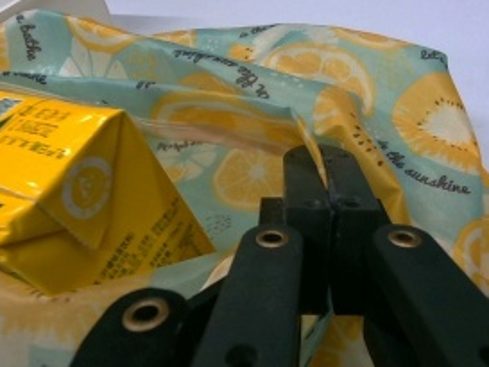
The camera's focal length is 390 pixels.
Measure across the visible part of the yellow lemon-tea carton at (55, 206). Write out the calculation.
Actual size ≈ 4.4 cm
Edges: (40, 289), (74, 103)
Apparent size = √((74 − 40)² + (289 − 103)²) = 189 px
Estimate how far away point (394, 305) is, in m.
0.060
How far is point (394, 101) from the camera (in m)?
0.149
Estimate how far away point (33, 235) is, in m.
0.078
